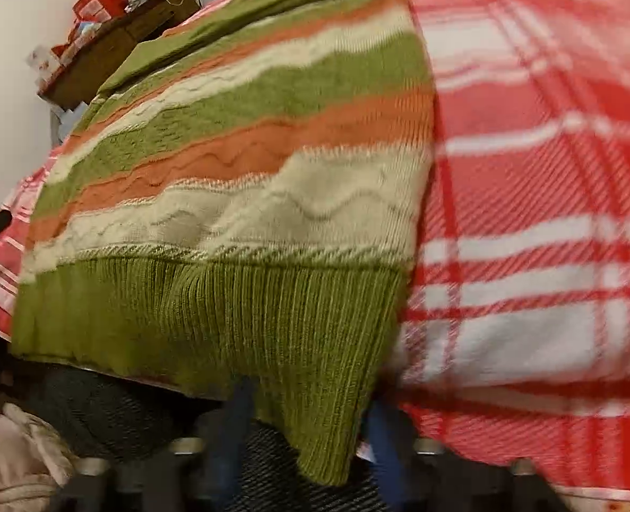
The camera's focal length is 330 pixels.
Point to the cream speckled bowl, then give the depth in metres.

I can't see the cream speckled bowl here.

